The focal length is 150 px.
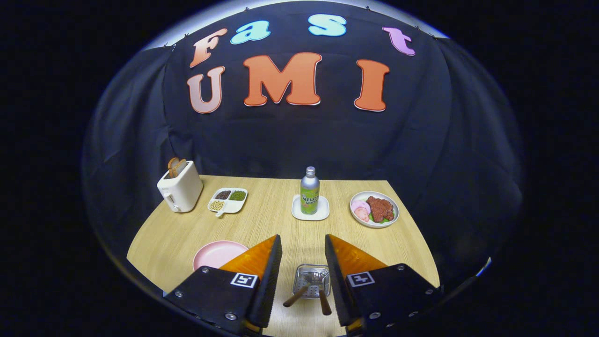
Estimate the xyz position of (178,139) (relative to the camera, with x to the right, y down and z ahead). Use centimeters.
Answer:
(-81.2, -26.2, 73.0)

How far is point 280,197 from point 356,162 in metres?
0.43

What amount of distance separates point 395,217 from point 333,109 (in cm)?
54.3

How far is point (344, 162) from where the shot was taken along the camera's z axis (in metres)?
0.74

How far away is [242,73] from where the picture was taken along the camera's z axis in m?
0.50

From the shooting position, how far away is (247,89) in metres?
0.55

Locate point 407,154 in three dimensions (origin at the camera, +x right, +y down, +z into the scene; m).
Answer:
(0.563, -0.126, 0.682)

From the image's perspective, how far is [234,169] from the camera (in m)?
0.82

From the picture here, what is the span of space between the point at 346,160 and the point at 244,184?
1.661 feet

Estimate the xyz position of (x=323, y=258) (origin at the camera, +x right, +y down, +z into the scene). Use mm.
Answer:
(54, 255, 350)

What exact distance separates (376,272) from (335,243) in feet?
0.19

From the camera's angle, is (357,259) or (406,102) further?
(406,102)

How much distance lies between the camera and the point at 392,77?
0.46 metres

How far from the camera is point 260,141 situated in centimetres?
70.2

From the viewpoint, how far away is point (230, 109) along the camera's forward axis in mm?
611

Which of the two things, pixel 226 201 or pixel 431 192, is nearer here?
pixel 226 201

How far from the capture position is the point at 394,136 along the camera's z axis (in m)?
0.64

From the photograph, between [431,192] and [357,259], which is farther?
[431,192]

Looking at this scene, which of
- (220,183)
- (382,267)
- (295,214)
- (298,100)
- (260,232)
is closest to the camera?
(382,267)

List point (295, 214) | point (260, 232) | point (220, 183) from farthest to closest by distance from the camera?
point (220, 183) > point (295, 214) > point (260, 232)

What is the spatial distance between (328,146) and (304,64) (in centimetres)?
44.3

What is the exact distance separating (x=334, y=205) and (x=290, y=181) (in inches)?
9.73

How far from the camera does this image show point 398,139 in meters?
0.65
